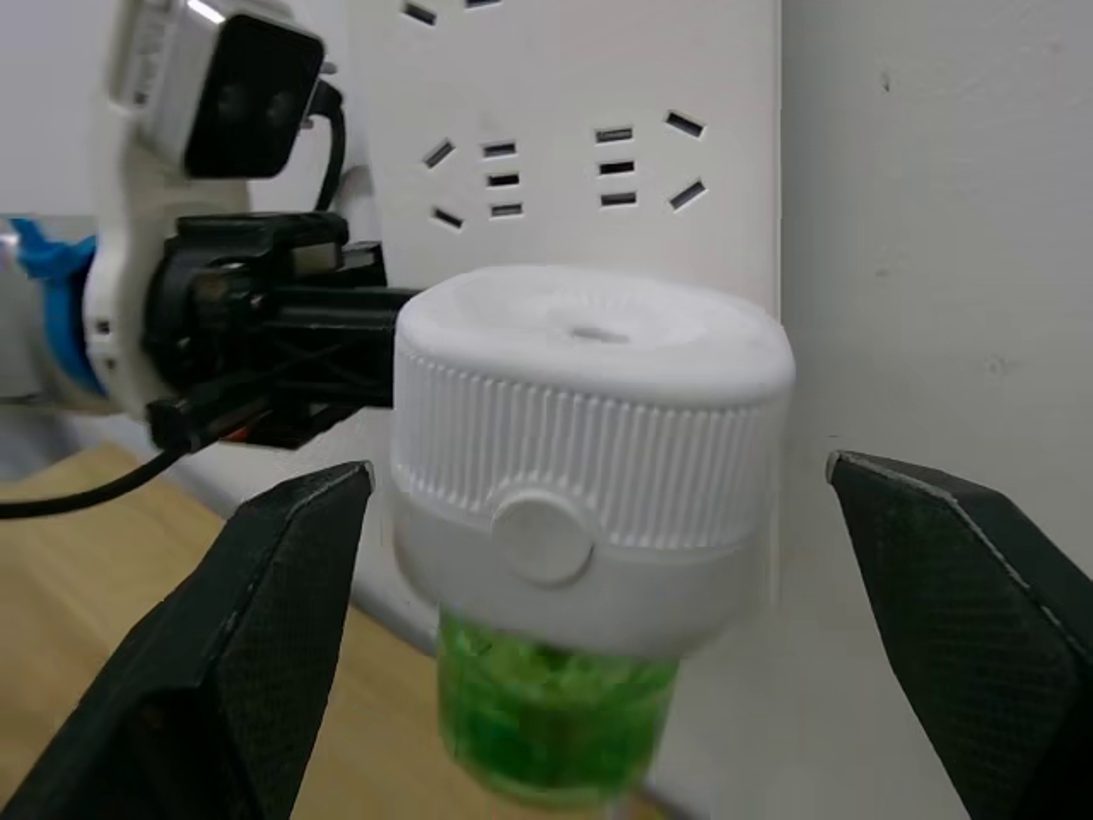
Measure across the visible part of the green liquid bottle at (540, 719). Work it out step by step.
Real size ~ 3.8 cm
Edges: (438, 697), (656, 744)
Size in pixels = sqrt((656 - 438)**2 + (744 - 697)**2) = 223 px
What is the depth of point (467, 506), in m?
0.089
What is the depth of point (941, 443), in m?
0.171
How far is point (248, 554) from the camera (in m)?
0.070
